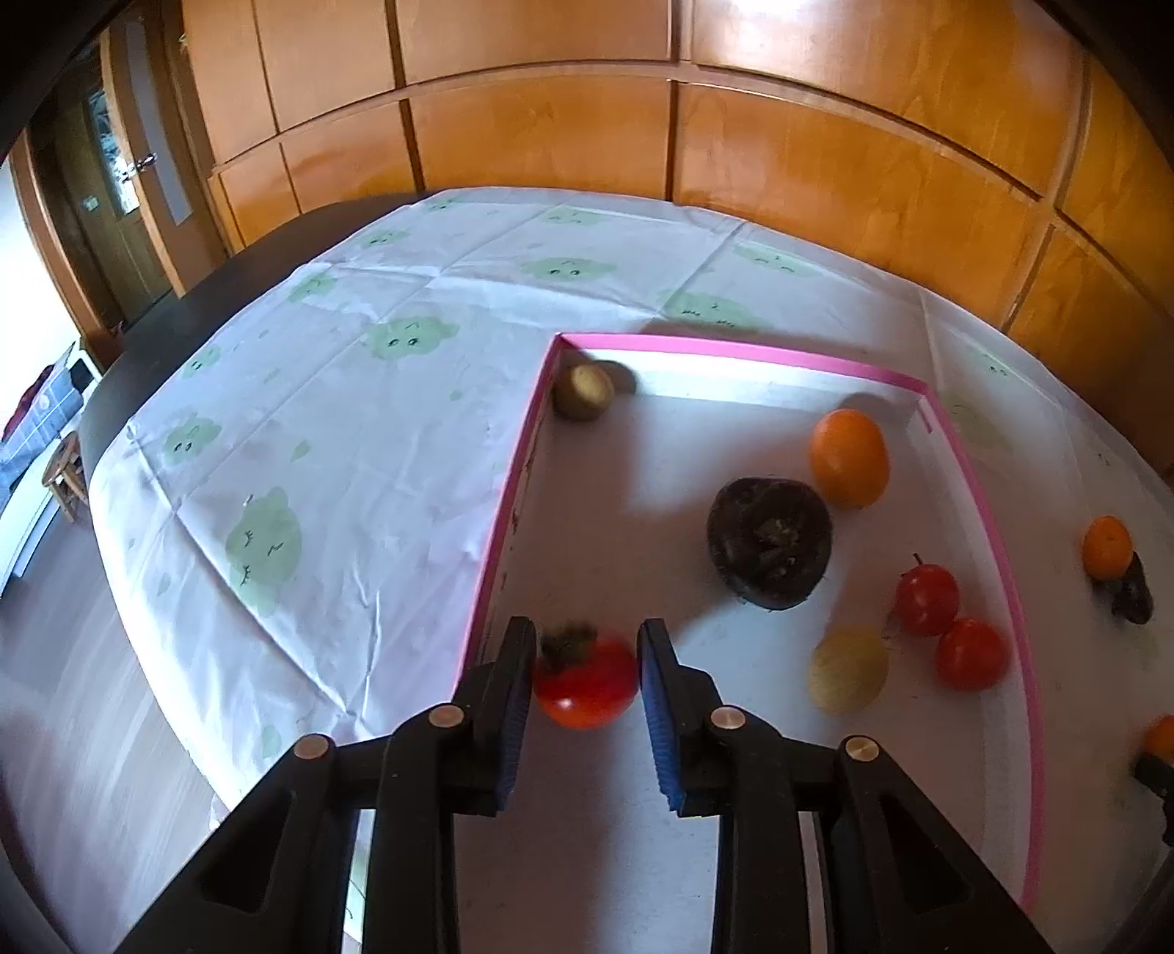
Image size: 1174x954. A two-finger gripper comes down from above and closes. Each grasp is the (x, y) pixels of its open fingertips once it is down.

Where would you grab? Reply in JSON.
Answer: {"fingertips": [[703, 495], [828, 604]]}

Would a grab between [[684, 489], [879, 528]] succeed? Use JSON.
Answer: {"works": false, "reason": "slips"}

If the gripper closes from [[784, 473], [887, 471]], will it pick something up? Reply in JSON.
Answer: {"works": true}

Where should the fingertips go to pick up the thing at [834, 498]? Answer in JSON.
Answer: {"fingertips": [[783, 437], [897, 517]]}

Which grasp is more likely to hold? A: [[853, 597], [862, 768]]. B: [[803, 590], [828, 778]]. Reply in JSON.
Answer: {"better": "A", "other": "blocked"}

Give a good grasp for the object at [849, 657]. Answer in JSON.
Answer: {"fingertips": [[767, 678], [897, 671]]}

